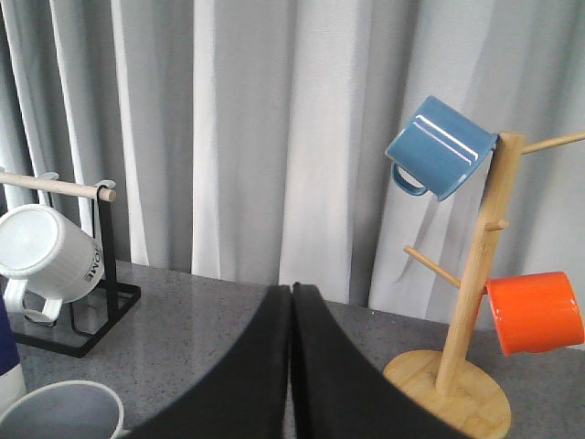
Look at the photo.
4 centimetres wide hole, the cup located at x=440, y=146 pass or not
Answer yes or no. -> No.
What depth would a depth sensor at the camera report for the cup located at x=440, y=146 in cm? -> 37.2
